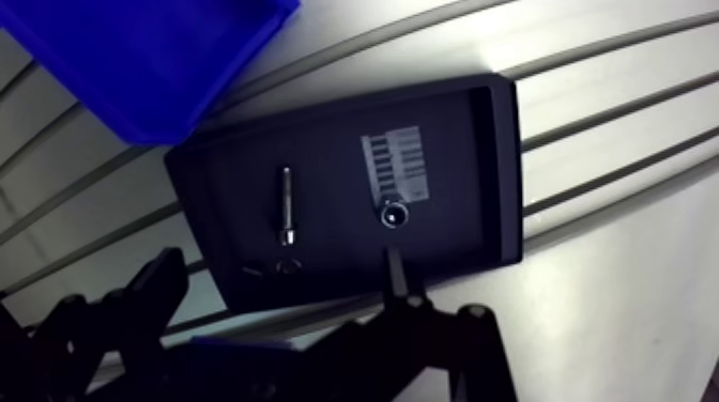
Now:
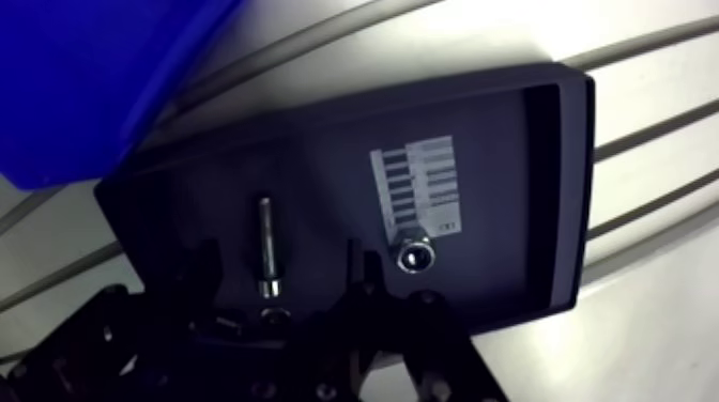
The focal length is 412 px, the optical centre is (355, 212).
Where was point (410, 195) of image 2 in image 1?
[390, 169]
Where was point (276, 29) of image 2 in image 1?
[299, 50]
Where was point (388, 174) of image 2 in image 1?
[374, 153]
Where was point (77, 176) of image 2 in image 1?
[162, 141]
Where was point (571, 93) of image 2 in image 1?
[499, 93]
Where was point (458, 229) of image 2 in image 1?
[426, 196]
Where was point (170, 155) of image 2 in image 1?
[223, 134]
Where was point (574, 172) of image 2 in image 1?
[506, 154]
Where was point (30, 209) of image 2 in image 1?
[94, 179]
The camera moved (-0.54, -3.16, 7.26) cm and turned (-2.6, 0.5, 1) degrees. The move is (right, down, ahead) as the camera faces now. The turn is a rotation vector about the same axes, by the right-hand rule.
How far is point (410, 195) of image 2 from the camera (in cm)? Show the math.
Same point in image 1: (390, 169)
Lens distortion: small
Without the rotation = (390, 169) rotated by (2.6, -0.5, -1) degrees = (386, 149)
Disparity in y = 149 - 195 = -46 px
Pixels from centre = 149 - 212 = -63 px
Depth = (focal length * move down - pixels from centre * move ahead) / disparity = (412 * (-3.16) - (-63) * 7.26) / (-46) = (-1301.92 - (-457.38)) / (-46) = -844.54 / (-46) = 18.4 cm
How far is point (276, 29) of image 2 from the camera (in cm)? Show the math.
Same point in image 1: (299, 50)
Lens distortion: too large to triangulate
Depth by eye ≈ 15.1 cm
